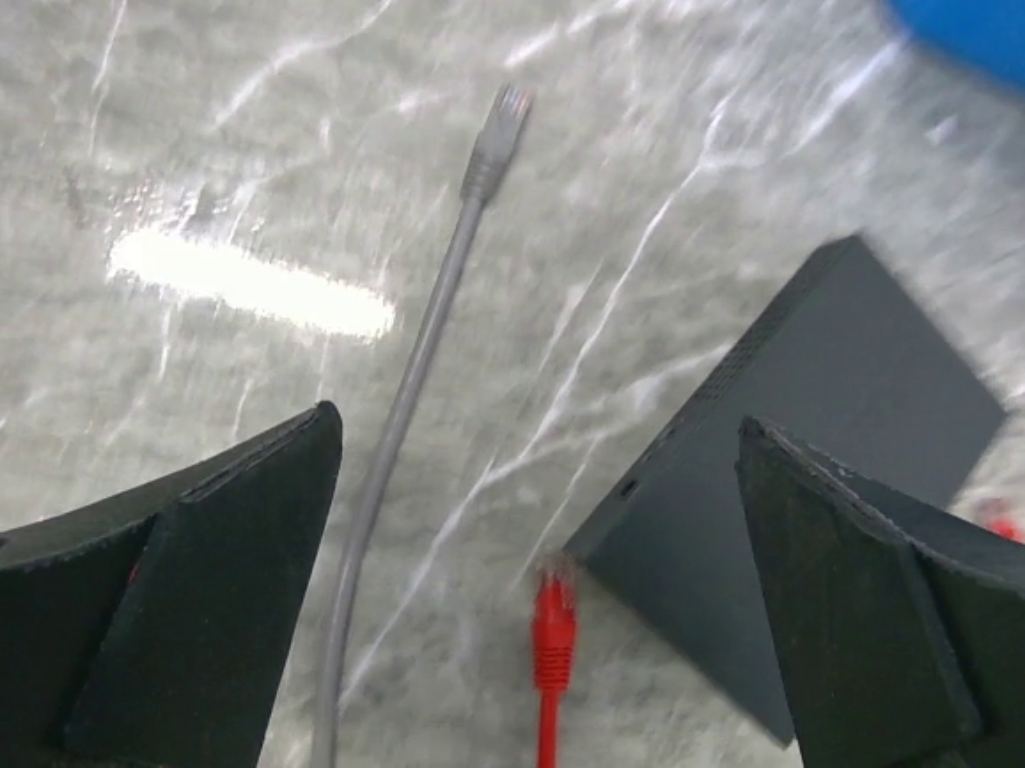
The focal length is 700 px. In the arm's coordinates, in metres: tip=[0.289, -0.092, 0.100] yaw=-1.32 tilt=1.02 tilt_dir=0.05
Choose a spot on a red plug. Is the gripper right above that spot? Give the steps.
Red plug: at (554, 618)
Spot straight below the gripper: (467, 426)
Offset right in the image ≈ 0.029 m
Offset up in the image ≈ -0.062 m
Image right, in the arm's axes = (cos(yaw), sin(yaw)) = (cos(-1.32), sin(-1.32)) = (0.248, -0.969)
Image up, in the arm's axes = (-sin(yaw), cos(yaw)) = (0.969, 0.248)
Move = offset right · image right + offset up · image up = 0.029 · (0.248, -0.969) + (-0.062) · (0.969, 0.248) = (-0.053, -0.043) m
New position = tip + move = (0.289, -0.092) + (-0.053, -0.043) = (0.236, -0.135) m
Length of the move = √((-0.053)² + (-0.043)²) = 0.068 m
Lined up (within 0.02 m)? 0.068 ≥ 0.02, so no
